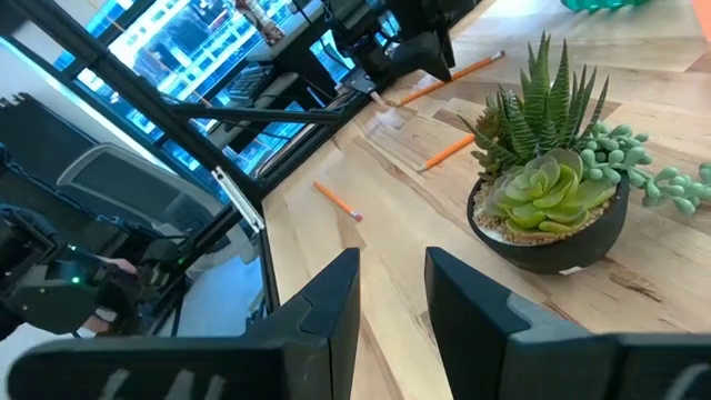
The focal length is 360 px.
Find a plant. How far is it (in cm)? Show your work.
Pixel: (541, 199)
Edge pixels: (513, 232), (581, 159)
Apparent size = √((581 - 513)² + (232 - 159)²) = 100 px
True size ≈ 6.0 cm
Depth = focal length × true size / apparent size = 360 × 6.0 / 100 = 21.6 cm
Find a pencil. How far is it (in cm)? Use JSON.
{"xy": [324, 190], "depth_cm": 57.4}
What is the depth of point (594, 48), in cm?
39.9
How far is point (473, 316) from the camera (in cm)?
7.1
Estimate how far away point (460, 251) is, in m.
0.329
